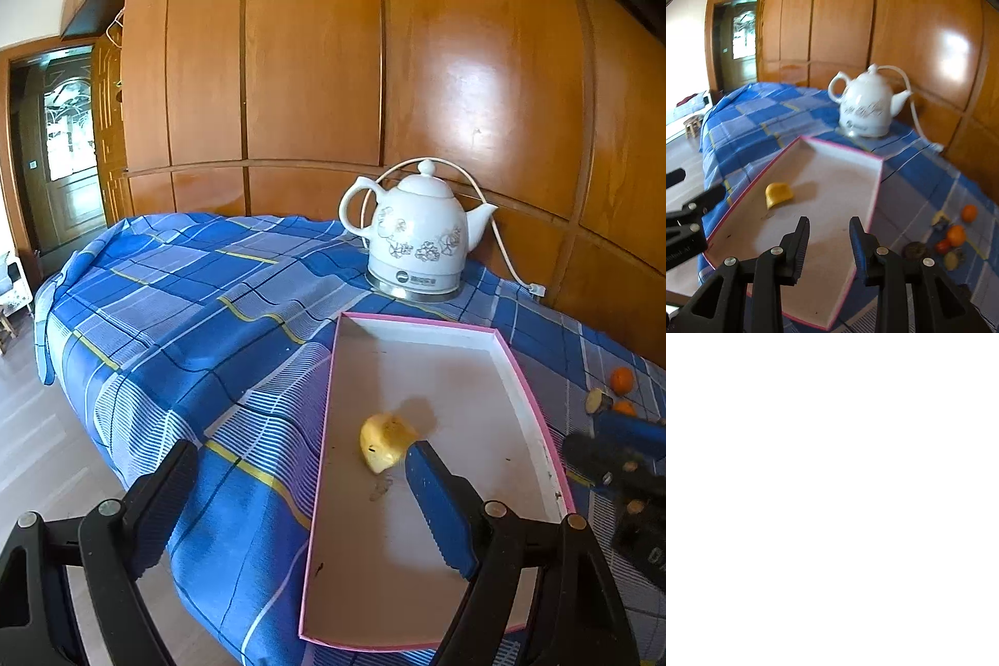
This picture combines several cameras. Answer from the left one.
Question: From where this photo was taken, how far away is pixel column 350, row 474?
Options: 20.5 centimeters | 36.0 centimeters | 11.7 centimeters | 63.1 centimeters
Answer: 20.5 centimeters

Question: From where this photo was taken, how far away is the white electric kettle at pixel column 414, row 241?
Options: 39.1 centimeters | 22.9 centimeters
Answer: 39.1 centimeters

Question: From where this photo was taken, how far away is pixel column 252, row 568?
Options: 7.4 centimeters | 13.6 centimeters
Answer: 13.6 centimeters

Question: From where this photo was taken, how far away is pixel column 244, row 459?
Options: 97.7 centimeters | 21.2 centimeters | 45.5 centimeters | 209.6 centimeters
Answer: 21.2 centimeters

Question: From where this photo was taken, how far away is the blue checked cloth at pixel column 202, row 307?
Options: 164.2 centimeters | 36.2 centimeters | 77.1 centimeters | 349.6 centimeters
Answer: 36.2 centimeters

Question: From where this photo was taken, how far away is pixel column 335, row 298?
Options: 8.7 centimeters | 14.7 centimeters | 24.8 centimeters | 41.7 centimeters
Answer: 41.7 centimeters

